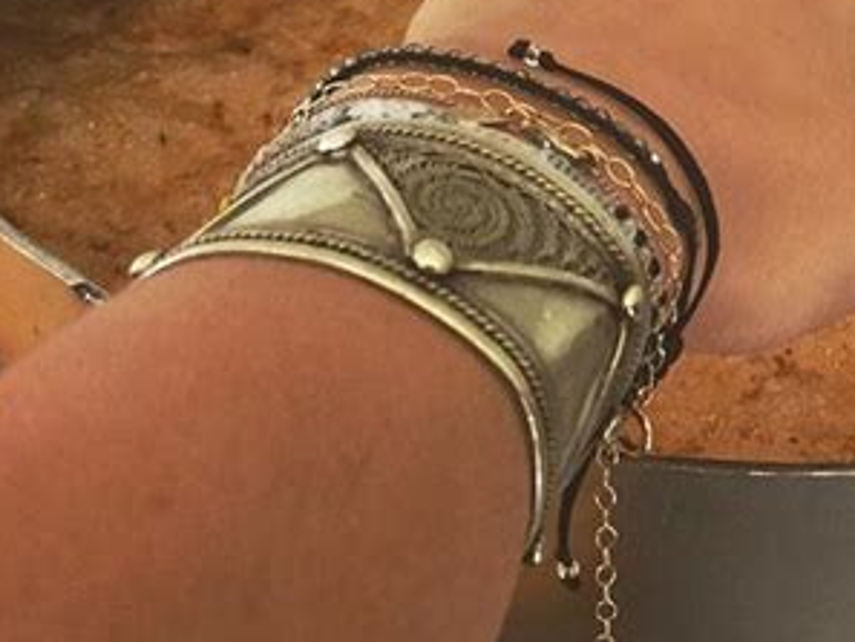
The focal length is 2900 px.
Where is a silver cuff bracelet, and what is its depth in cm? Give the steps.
Position in the image: (462, 257)
Opposite edges: (277, 142), (640, 367)
Apparent span = √((640 - 277)² + (367 - 142)²) = 427 px
Physical span ≈ 6.0 cm
Depth = focal length · physical span / apparent span = 2900 · 6.0 / 427 = 40.7 cm
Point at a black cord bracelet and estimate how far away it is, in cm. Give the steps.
Position in the image: (591, 119)
Opposite edges: (367, 50), (715, 228)
Apparent span = √((715 - 367)² + (228 - 50)²) = 391 px
Physical span ≈ 5.9 cm
Depth = focal length · physical span / apparent span = 2900 · 5.9 / 391 = 43.8 cm
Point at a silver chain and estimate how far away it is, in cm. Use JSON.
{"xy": [608, 519], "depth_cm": 46.4}
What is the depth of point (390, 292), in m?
0.386
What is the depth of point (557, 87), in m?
0.442
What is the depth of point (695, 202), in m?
0.444
